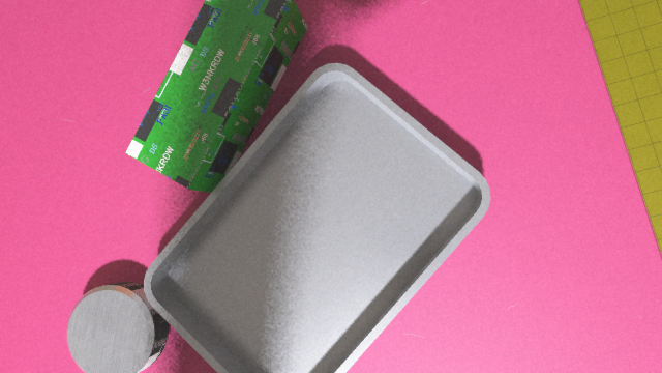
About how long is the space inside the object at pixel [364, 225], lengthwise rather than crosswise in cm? 25 centimeters.
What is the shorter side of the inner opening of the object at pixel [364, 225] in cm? 17 centimeters.
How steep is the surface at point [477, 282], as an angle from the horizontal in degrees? 0 degrees.
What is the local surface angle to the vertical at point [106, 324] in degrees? 90 degrees.
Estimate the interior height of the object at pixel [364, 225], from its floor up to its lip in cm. 3 centimeters.
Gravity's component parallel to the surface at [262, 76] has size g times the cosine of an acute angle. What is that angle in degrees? 0 degrees.
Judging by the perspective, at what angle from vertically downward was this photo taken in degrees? 10 degrees.
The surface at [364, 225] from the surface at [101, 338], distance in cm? 25 centimeters.
